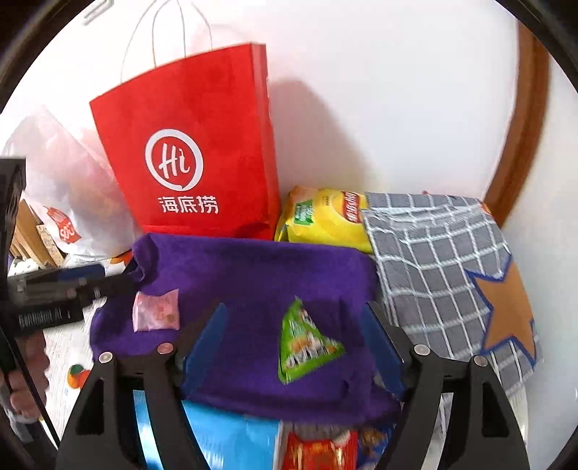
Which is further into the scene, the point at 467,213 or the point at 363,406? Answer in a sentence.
It would be the point at 467,213.
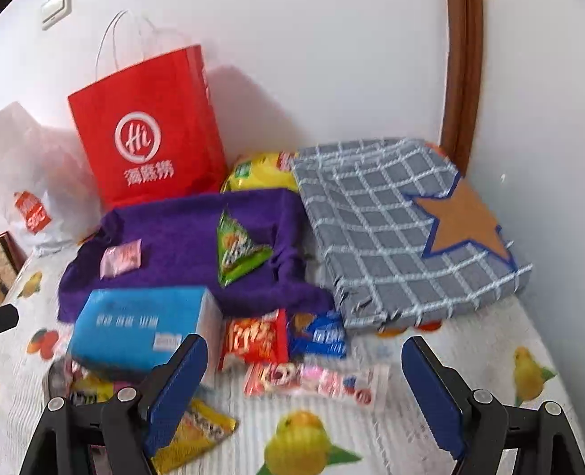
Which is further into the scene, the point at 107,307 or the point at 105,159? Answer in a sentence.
It would be the point at 105,159.
